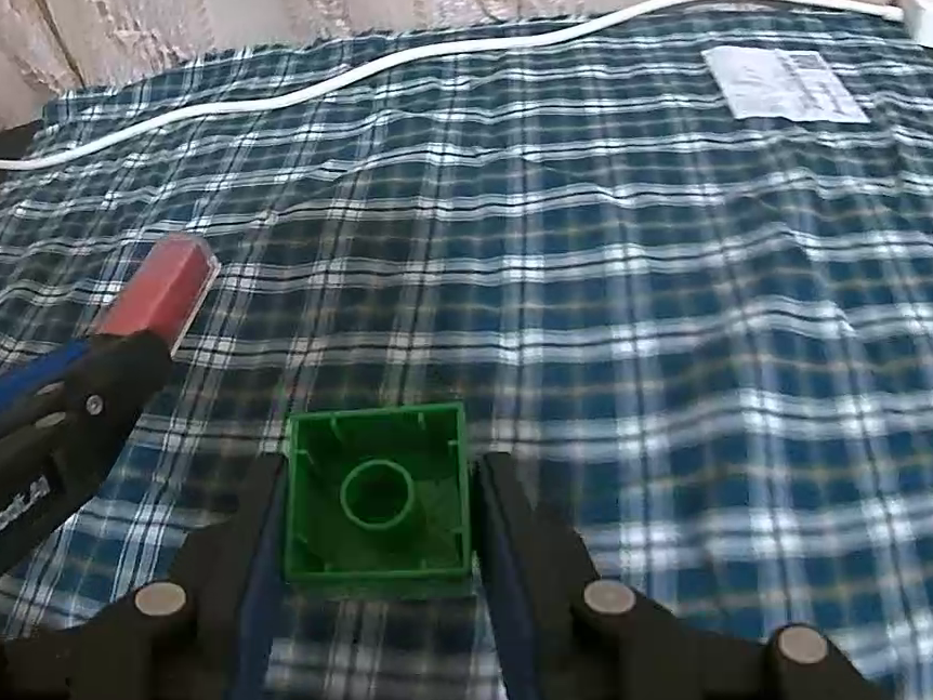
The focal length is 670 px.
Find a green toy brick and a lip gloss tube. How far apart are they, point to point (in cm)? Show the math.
Green toy brick: at (376, 501), depth ≈ 11.6 cm
Lip gloss tube: at (159, 295), depth ≈ 20.5 cm
Difference in the image plane ≈ 8.0 cm
Depth difference = 20.5 - 11.6 = 8.9 cm
Straight-line distance = sqrt(difference in the image plane^2 + depth difference^2) = sqrt(8.0^2 + 8.9^2) = 12.0 cm
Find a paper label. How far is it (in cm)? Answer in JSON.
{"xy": [785, 84], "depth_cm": 29.6}
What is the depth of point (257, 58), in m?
0.44
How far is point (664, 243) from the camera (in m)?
0.24
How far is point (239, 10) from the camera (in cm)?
41.8
